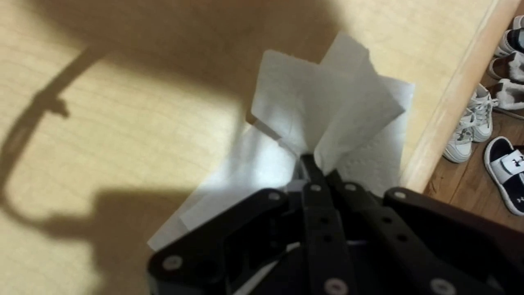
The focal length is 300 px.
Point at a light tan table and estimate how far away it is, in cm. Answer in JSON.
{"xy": [164, 144], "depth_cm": 17.3}
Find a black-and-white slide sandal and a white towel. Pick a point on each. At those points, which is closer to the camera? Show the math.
Black-and-white slide sandal: pixel (507, 176), depth: about 102.8 cm
White towel: pixel (299, 90), depth: about 16.3 cm
Depths: 16.3 < 102.8
Closer: white towel
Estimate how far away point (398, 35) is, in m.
0.187
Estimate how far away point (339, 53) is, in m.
0.159
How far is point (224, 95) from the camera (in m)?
0.177
